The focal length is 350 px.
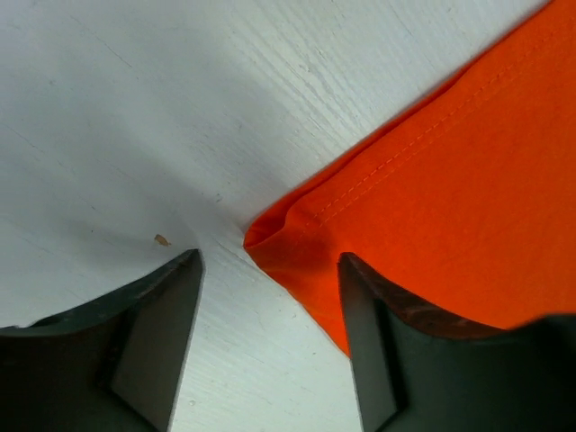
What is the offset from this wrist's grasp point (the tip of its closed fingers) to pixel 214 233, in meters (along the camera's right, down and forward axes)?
(-0.023, -0.011, 0.001)

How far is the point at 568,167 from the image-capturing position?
0.170 meters

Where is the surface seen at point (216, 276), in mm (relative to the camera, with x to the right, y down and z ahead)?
(-29, 26, 161)

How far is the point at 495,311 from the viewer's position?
0.210 m

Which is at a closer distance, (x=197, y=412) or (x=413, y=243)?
(x=413, y=243)

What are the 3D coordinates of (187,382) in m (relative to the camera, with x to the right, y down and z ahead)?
(-0.050, 0.088, 0.188)

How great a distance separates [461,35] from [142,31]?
0.379 ft

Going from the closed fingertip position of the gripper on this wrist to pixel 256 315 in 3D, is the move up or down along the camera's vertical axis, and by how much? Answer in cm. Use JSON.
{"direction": "down", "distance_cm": 3.1}

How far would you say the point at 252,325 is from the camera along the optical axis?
17.8 centimetres

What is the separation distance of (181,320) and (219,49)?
0.095 meters

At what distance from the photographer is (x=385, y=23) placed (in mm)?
126

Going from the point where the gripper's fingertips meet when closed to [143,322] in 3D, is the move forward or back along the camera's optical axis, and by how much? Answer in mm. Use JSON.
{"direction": "back", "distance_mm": 58}

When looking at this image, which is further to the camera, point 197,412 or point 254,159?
point 197,412

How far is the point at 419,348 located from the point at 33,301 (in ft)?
0.514

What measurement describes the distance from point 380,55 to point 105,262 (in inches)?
5.38

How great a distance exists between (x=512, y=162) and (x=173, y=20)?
155 millimetres

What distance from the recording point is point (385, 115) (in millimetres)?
142

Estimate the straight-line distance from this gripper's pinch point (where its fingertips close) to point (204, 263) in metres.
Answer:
0.030

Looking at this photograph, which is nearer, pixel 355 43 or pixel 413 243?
pixel 355 43

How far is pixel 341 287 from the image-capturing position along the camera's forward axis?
0.482ft

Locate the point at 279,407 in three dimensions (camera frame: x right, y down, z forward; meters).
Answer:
(-0.001, 0.114, 0.213)

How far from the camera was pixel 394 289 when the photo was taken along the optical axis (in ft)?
0.329

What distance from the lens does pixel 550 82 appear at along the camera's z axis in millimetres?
147

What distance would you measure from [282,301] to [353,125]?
90 mm

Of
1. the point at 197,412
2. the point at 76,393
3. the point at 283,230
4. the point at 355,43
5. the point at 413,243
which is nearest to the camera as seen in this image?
the point at 76,393

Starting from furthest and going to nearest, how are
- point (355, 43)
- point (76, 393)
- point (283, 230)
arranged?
point (283, 230) → point (355, 43) → point (76, 393)

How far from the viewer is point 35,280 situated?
14.5 cm
